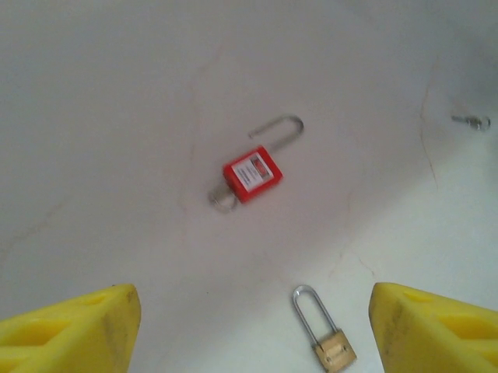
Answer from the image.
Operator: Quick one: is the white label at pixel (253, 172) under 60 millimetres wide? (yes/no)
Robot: yes
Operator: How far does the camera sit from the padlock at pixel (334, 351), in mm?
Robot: 257
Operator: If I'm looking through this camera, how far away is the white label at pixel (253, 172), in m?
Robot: 0.287
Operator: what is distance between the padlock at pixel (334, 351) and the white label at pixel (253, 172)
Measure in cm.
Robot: 17.0
